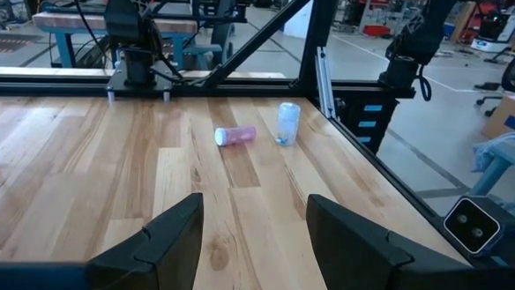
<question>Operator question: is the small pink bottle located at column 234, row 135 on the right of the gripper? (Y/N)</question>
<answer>N.</answer>
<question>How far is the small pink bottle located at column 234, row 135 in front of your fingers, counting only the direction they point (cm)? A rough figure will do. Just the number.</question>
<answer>33</answer>
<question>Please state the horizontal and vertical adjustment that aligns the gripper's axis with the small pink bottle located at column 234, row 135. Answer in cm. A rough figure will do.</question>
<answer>left: 1, then down: 6</answer>
